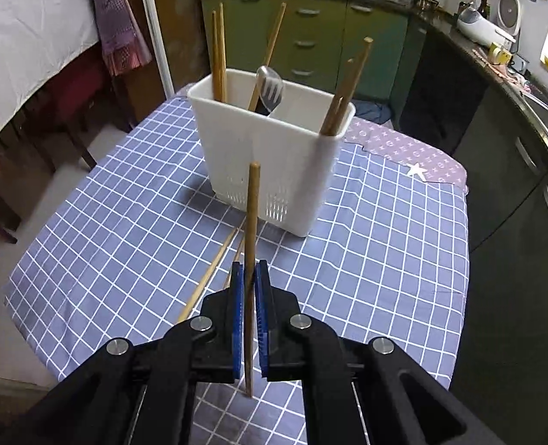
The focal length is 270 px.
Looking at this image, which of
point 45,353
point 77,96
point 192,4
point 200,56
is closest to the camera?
point 45,353

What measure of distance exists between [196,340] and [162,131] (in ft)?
1.42

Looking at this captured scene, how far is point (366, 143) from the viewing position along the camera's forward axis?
1.362 ft

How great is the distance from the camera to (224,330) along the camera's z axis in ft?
0.27

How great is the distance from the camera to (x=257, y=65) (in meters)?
1.56

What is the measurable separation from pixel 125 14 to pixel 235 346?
1.32 m

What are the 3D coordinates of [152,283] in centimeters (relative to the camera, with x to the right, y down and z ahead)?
(-13.8, 7.1, 27.7)

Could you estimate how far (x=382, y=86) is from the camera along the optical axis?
5.118 ft

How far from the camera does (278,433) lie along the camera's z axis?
7.83 inches

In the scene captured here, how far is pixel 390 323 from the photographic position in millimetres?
262

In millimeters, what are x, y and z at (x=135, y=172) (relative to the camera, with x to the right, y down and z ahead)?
(-213, -76, 366)

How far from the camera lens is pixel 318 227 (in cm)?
32.5

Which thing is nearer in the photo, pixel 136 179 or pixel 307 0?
pixel 136 179

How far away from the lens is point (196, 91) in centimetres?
22.0

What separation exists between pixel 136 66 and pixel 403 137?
1.27m

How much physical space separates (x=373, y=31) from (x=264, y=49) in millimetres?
715

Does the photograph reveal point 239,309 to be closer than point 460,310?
Yes

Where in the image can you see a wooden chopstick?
(251, 225)
